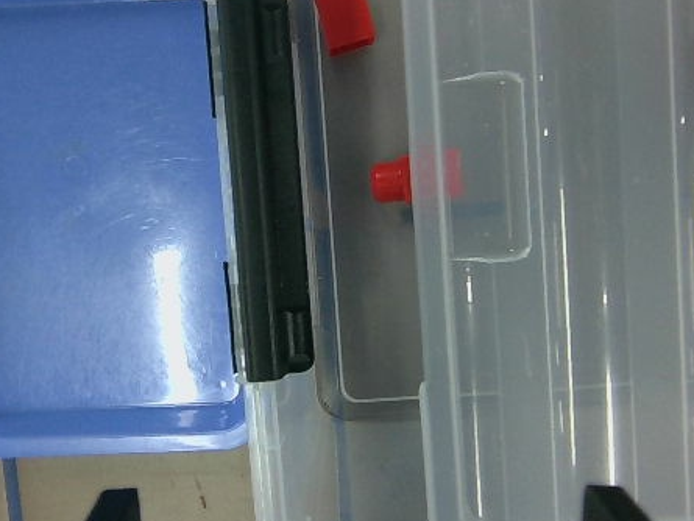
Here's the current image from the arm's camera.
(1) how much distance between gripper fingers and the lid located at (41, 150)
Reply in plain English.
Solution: The gap between the jaw tips and the lid located at (41, 150) is about 415 millimeters.
